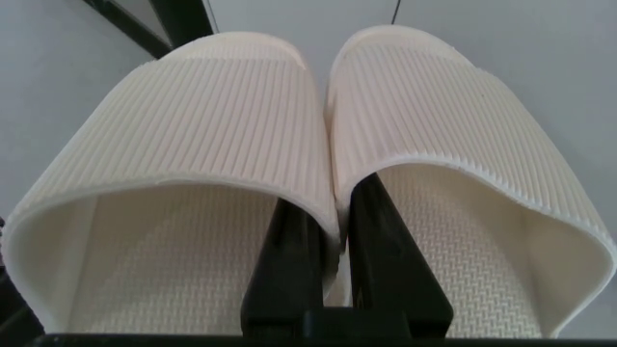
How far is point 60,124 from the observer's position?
0.805 metres

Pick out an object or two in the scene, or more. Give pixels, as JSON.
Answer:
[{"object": "white slippers", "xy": [222, 125]}]

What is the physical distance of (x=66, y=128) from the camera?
0.798m
